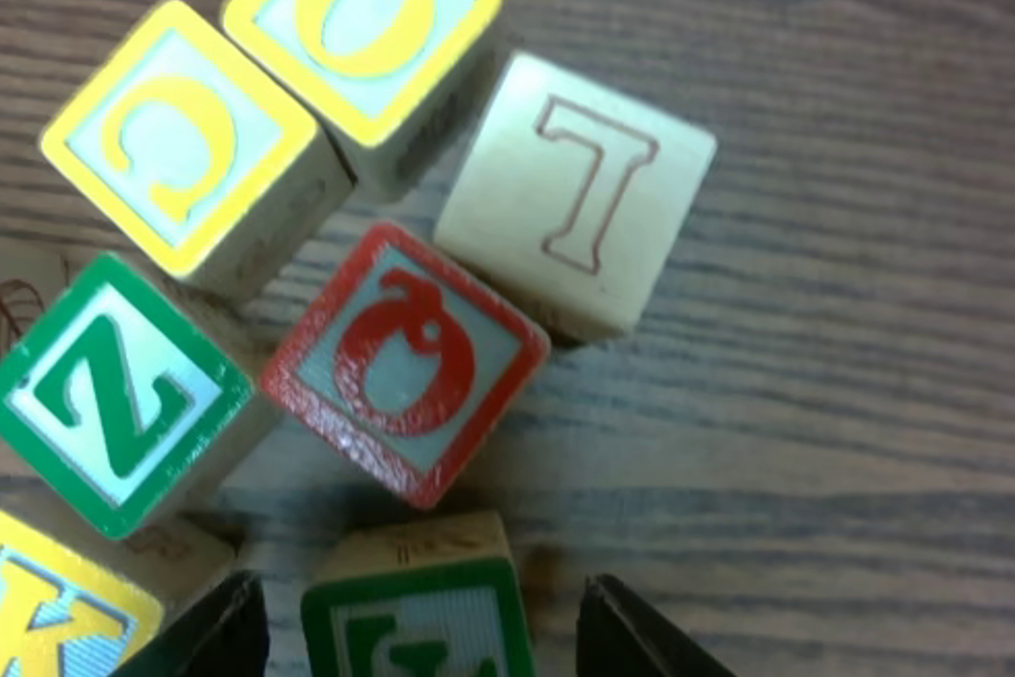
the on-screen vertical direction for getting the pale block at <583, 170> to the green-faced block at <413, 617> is down
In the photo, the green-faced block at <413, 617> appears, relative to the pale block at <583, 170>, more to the left.
